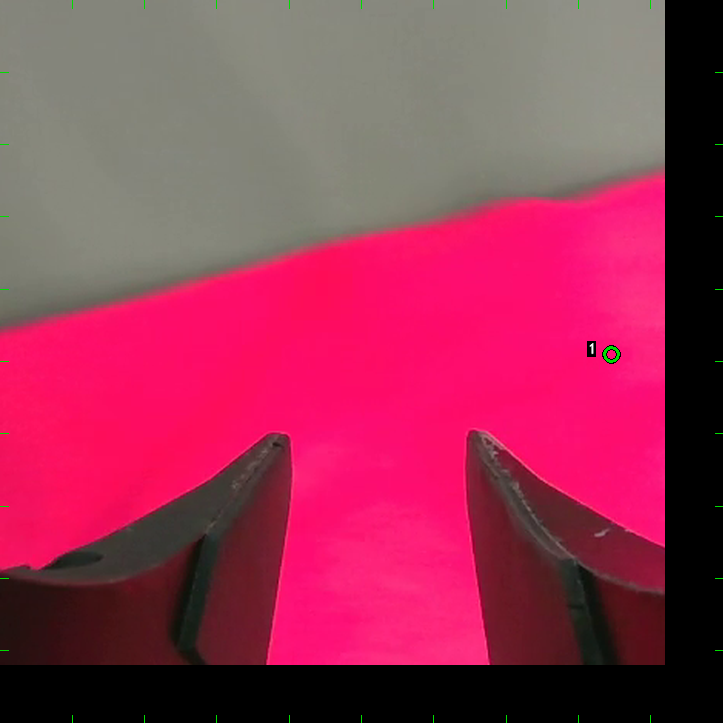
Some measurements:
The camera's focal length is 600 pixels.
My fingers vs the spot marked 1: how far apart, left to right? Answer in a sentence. Measured left/right from the fingertips, the spot marked 1 sits 10.1 centimetres to the right.
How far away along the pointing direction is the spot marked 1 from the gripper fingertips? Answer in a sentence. The gripper's remaining advance to be level with the spot marked 1 is 9.1 centimetres.
